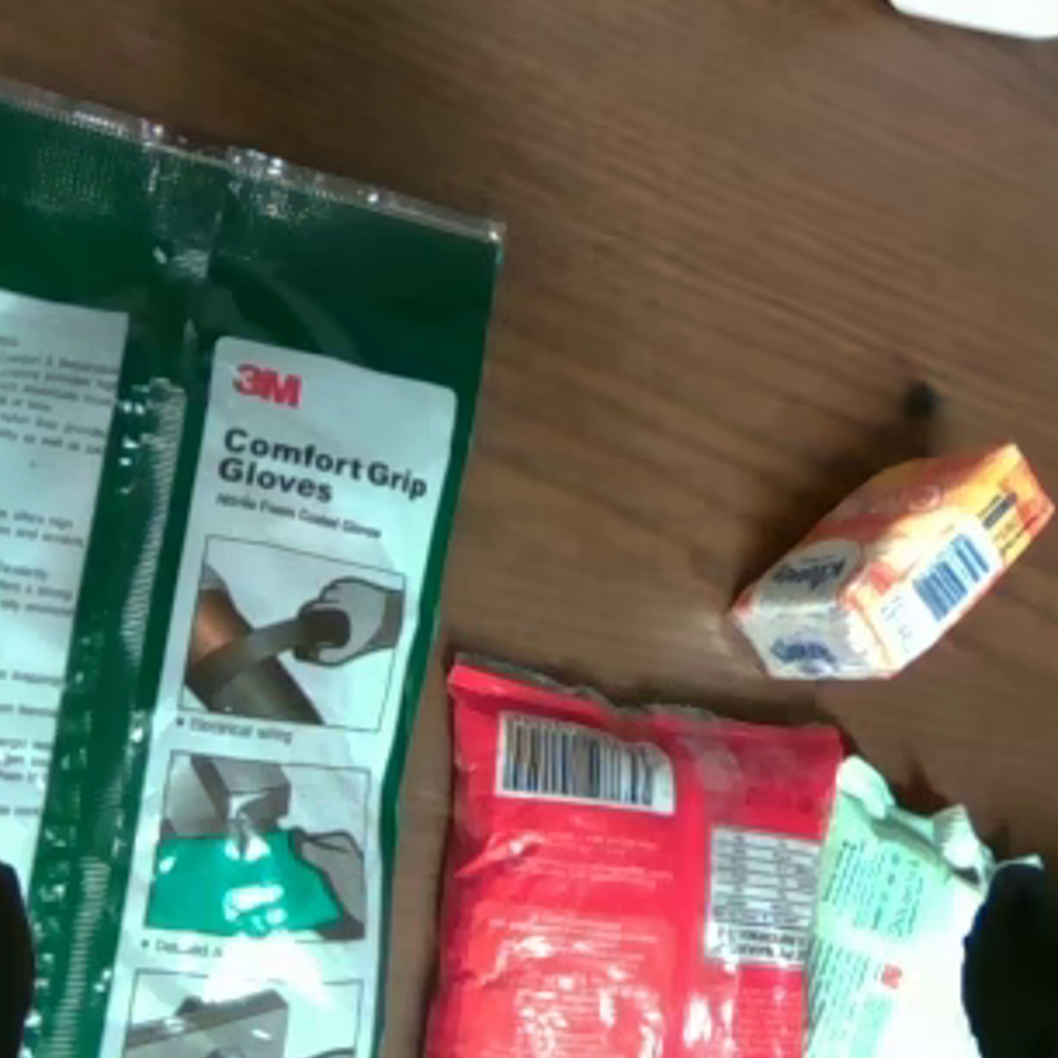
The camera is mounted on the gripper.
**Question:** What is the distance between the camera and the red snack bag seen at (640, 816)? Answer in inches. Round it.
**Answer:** 10 in

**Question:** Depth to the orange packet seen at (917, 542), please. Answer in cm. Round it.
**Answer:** 28 cm

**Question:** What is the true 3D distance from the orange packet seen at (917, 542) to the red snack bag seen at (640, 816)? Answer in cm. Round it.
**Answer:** 10 cm

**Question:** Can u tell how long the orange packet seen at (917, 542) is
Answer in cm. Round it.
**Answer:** 9 cm

